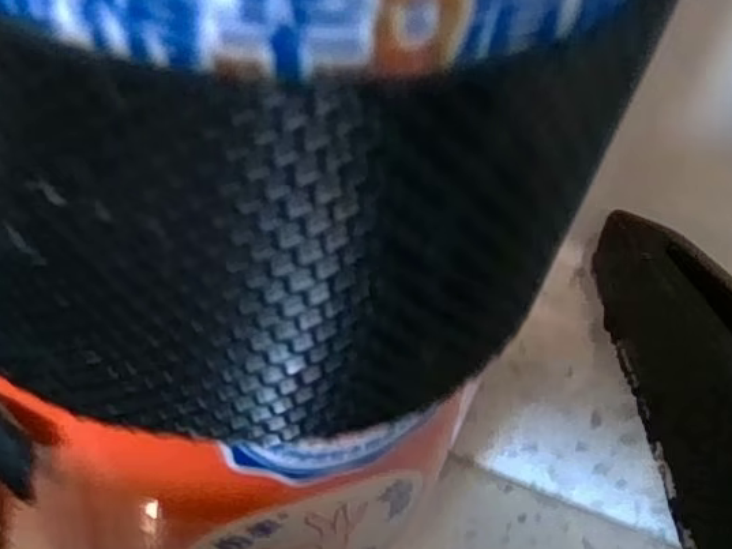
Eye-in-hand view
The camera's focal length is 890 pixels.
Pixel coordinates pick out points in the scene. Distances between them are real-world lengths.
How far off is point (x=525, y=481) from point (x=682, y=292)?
About 70 mm apart.
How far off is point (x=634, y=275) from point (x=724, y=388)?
About 24 mm apart.
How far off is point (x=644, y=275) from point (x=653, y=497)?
About 66 mm apart.
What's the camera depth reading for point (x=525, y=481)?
It's 173 mm away.
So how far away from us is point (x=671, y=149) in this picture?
The depth is 152 mm.
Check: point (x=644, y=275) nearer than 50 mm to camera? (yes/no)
No
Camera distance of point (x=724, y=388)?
Somewhere near 103 mm.
